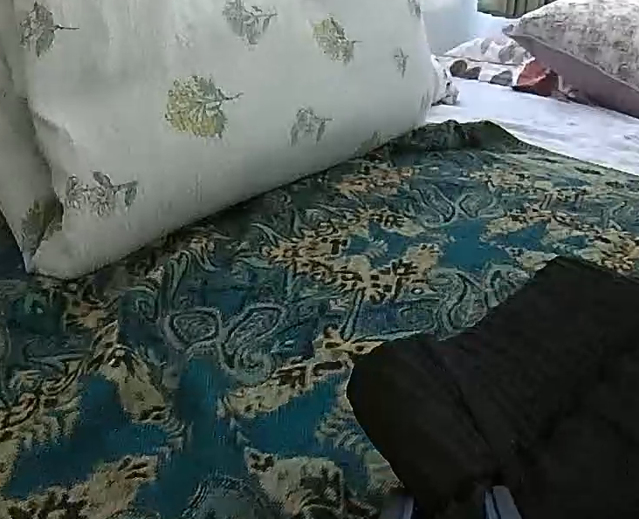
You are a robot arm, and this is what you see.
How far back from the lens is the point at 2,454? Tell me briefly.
Somewhere near 18.8cm.

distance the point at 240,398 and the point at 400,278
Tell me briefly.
Straight line: 13.5cm.

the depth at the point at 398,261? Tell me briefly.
Depth: 36.3cm.

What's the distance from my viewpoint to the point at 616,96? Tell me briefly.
Approximately 99.1cm.

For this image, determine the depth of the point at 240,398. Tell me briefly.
I'd say 24.0cm.

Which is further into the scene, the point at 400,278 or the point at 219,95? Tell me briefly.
My answer is the point at 219,95.

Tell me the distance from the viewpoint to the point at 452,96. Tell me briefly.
It's about 99.2cm away.

